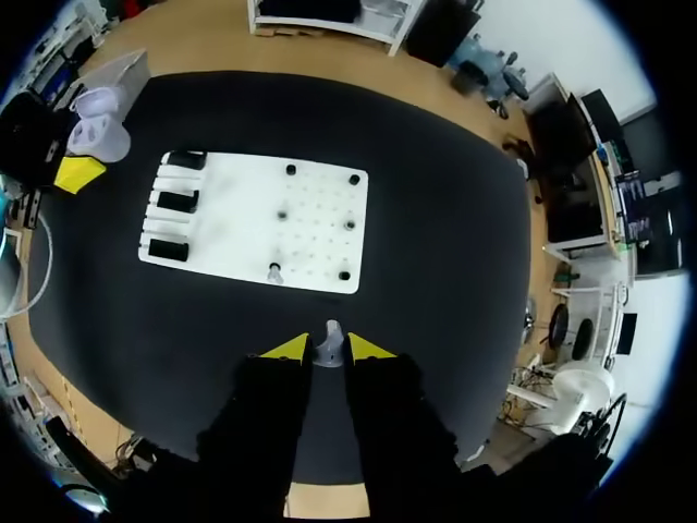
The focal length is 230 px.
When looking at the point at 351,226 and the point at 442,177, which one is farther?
the point at 442,177

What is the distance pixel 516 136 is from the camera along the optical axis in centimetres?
140.8

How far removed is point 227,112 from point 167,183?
138 millimetres

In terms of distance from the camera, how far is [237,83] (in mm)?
281

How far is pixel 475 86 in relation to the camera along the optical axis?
1167mm

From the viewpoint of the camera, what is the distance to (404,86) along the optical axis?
4.052ft

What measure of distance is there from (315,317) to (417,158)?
0.272 m

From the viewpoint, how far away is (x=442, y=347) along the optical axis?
0.295m

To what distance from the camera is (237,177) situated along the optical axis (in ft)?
0.858

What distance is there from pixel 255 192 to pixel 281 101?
15.9cm

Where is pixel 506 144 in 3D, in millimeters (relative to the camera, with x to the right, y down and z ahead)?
(1397, -893, 1334)

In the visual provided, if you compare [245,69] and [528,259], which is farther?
[245,69]

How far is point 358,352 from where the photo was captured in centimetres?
9.1

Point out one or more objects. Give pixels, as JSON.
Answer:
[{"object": "small white earbud", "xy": [329, 339]}]

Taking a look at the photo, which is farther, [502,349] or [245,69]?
[245,69]

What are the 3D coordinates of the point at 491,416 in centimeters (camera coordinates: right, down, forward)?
(32.7, 34.2, 30.6)

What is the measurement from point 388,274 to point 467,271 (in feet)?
0.454

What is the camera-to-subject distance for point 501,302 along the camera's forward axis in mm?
324
